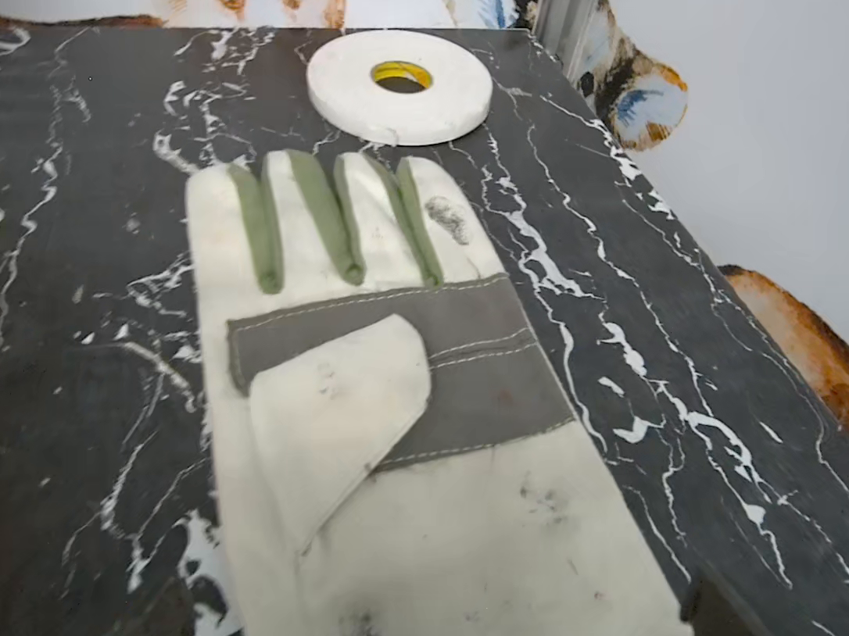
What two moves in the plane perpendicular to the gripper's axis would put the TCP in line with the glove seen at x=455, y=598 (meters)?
right 0.004 and down 0.061
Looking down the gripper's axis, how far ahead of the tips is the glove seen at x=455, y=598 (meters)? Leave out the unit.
0.044
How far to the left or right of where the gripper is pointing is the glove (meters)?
right 0.004
